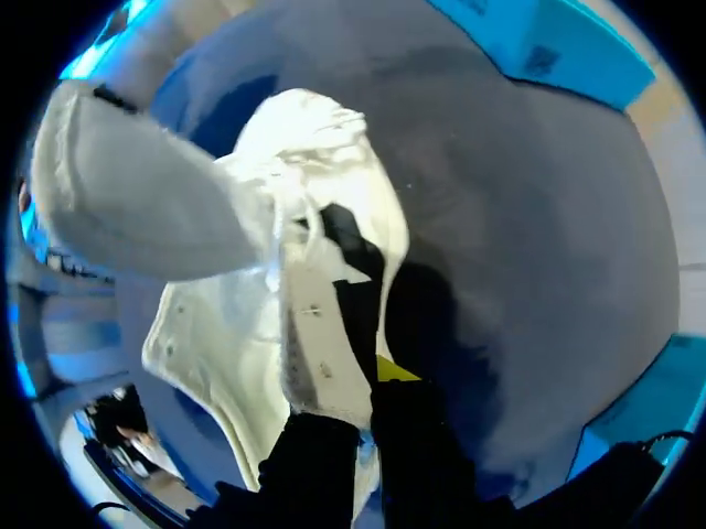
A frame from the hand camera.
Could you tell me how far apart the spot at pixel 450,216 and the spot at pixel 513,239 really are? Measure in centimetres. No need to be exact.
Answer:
5 cm
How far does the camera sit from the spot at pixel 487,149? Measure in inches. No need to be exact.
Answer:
6 in
